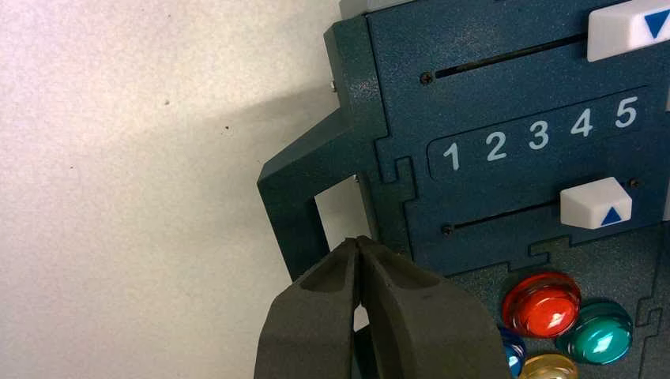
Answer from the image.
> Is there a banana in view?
No, there is no banana in view.
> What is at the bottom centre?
It is the dark pair of gripper fingers.
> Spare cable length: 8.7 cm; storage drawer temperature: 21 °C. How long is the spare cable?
8.7 cm
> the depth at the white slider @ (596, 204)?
around 114 millimetres
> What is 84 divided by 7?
84 divided by 7 is 12.
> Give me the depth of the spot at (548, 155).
around 119 millimetres
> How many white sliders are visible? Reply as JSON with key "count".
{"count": 2}
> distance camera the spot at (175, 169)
around 201 millimetres
